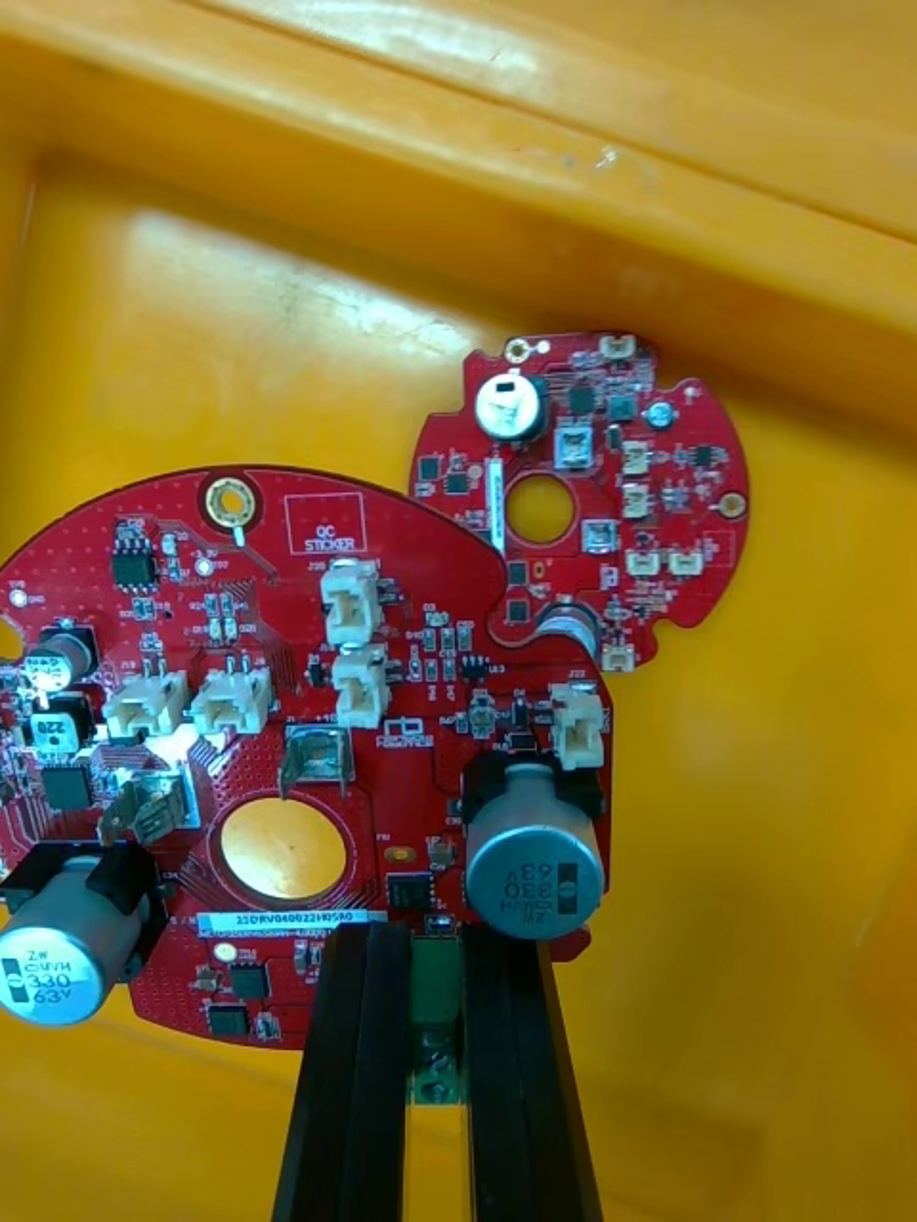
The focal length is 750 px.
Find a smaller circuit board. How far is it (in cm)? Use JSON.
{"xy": [591, 497], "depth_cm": 20.1}
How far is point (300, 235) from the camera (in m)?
0.203
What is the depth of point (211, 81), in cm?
13.9
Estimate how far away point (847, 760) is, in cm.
22.0
